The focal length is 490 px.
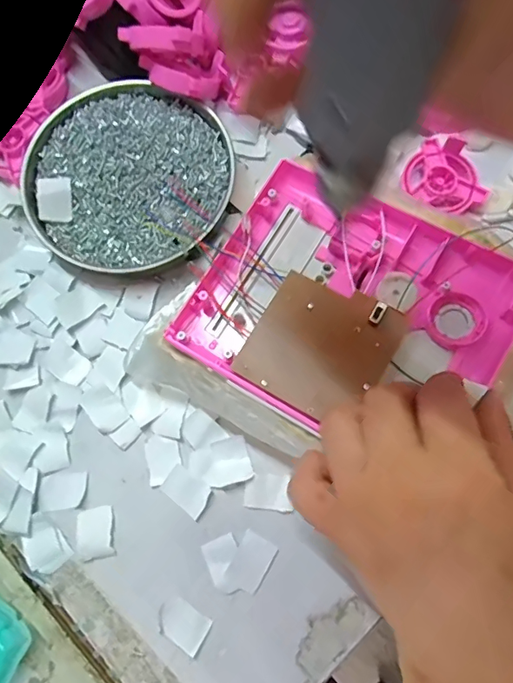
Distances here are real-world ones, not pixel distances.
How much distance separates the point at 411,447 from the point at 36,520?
0.219 metres

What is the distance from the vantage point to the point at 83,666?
263 mm

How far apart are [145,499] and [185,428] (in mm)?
47

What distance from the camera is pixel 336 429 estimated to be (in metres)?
0.228

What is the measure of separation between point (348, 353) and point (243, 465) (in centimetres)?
9.2

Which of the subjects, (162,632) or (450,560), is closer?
(450,560)

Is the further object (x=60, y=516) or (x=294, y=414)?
(x=60, y=516)

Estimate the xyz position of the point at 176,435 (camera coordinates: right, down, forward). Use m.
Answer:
(-0.049, 0.057, 0.298)

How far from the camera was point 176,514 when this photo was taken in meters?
0.287

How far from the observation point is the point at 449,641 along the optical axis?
0.182 m

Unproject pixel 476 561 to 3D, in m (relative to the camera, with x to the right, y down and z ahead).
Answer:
(0.080, 0.081, 0.180)

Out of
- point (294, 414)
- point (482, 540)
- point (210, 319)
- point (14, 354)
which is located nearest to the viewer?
point (482, 540)

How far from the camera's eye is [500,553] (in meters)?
0.180

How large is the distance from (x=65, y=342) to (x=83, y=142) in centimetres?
13.7

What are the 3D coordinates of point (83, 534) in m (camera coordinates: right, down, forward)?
(-0.101, 0.113, 0.287)

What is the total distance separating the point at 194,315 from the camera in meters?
0.285

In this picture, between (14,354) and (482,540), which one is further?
(14,354)

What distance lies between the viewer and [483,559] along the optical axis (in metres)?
0.179

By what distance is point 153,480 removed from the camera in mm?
293

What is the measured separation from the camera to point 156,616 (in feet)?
0.906

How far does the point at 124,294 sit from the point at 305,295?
4.80 inches

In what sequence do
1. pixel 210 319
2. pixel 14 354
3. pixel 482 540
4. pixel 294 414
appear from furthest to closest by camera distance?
1. pixel 14 354
2. pixel 210 319
3. pixel 294 414
4. pixel 482 540

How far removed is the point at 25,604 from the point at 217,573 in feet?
0.352
